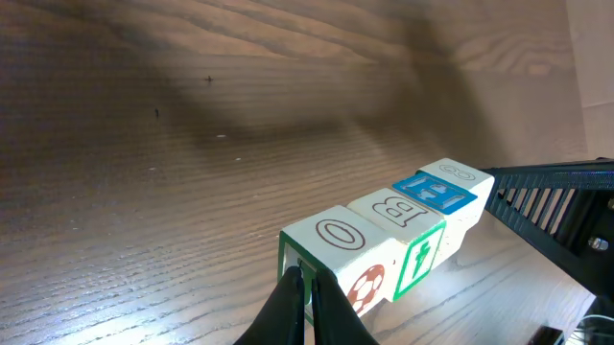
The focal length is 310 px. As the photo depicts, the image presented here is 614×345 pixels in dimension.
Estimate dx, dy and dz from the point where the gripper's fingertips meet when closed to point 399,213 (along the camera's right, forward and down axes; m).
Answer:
(0.035, 0.023, -0.019)

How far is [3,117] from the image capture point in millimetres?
136

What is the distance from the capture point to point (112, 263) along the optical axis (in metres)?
0.156

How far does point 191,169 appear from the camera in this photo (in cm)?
18.2

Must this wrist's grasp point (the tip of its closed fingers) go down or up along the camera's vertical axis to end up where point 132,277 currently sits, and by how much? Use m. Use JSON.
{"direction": "down", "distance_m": 0.020}

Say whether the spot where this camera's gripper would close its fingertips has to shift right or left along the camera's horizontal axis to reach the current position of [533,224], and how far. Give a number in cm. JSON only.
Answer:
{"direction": "right", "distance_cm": 12.1}

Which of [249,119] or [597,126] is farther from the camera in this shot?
[597,126]

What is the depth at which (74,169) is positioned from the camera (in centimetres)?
14.9

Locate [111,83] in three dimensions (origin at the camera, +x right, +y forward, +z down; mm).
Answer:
(-103, 161, -47)

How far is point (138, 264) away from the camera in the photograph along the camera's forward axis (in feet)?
0.533

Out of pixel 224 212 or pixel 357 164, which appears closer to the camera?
pixel 224 212

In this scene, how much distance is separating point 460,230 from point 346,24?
0.205 meters

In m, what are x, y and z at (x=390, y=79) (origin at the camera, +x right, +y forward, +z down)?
(0.078, 0.295, -0.090)

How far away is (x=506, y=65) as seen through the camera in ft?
1.491

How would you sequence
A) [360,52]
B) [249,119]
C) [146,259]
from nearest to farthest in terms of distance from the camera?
[146,259] < [249,119] < [360,52]

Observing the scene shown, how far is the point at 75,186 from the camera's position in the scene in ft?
0.490

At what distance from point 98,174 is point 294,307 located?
0.449 ft

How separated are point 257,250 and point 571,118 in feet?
2.390

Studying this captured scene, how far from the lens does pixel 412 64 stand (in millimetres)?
317

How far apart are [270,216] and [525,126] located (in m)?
0.466

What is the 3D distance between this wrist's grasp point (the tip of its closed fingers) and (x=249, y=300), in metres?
0.118

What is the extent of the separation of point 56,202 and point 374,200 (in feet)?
0.480

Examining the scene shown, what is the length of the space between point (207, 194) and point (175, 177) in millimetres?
21

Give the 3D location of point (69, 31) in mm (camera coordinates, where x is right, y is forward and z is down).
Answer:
(-118, 152, -70)

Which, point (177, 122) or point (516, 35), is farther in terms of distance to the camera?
point (516, 35)

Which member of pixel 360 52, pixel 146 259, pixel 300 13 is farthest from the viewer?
pixel 360 52

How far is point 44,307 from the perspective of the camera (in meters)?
0.140
